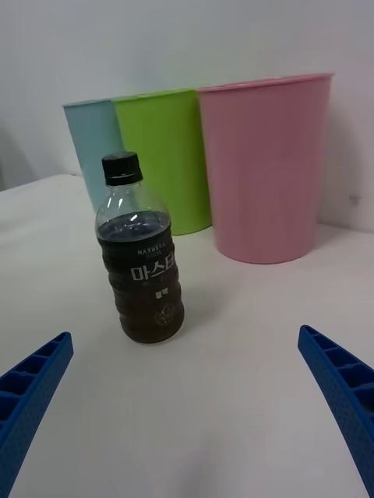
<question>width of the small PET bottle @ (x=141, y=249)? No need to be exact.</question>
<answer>The real width of the small PET bottle @ (x=141, y=249) is roughly 6 cm.</answer>
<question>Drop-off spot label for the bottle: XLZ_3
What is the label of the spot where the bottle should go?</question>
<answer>XLZ_3</answer>
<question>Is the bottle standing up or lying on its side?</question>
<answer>Standing upright</answer>
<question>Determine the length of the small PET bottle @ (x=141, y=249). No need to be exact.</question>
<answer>The estimate for the length of the small PET bottle @ (x=141, y=249) is 19 cm.</answer>
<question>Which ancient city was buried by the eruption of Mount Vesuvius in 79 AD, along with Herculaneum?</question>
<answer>Pompeii</answer>
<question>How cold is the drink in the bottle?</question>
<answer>I can't tell the drink's temperature from a photo.</answer>
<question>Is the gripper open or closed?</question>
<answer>The gripper is open, with its two blue fingers spread apart.</answer>
